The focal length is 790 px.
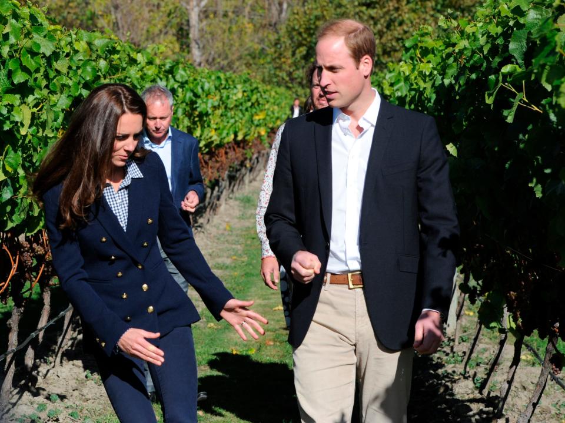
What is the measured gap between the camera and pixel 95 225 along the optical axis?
3.10 m

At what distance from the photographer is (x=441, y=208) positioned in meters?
3.01

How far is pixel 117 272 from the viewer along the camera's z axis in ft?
10.3

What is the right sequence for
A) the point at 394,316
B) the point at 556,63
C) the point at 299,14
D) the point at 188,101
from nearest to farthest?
the point at 556,63, the point at 394,316, the point at 188,101, the point at 299,14

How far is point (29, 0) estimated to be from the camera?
584 cm

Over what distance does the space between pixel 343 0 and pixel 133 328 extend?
3315cm

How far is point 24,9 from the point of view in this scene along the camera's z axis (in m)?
5.23

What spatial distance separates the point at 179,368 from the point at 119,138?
95 cm

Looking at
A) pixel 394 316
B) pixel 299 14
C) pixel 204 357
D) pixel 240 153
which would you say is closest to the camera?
pixel 394 316

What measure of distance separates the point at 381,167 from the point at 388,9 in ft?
103

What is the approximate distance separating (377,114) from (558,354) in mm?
1515

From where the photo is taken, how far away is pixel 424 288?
2977 mm

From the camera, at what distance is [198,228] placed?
1370cm

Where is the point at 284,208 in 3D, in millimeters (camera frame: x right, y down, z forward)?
(9, -14, 3295)

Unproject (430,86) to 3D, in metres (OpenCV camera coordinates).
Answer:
(1.13, -0.95, 5.99)

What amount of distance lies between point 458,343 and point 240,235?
24.5ft

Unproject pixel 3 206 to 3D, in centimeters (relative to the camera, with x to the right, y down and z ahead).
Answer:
(-174, -3, 491)

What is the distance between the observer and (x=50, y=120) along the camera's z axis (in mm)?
5230

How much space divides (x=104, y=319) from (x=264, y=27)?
158 ft

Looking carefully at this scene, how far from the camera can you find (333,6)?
3525 centimetres

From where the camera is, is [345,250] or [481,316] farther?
[481,316]

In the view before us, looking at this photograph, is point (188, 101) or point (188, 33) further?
point (188, 33)
